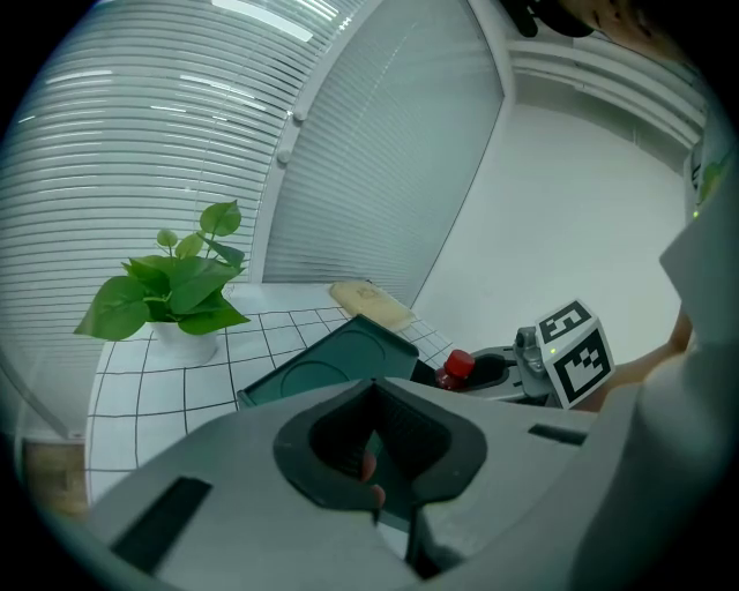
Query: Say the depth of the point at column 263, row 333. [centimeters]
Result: approximately 29.7 centimeters
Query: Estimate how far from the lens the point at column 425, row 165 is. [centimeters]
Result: approximately 63.1 centimeters
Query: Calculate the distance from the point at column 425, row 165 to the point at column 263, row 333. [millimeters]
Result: approximately 836 millimeters
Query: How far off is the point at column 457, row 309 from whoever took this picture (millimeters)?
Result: approximately 1116 millimeters
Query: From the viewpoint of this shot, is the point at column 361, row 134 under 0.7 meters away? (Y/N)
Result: Y
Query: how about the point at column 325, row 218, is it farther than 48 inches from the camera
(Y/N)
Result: N
